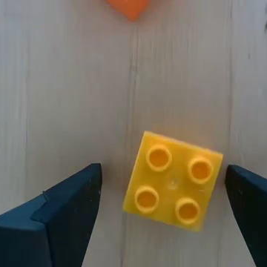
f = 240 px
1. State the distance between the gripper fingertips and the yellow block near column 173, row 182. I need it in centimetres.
1.9 cm.
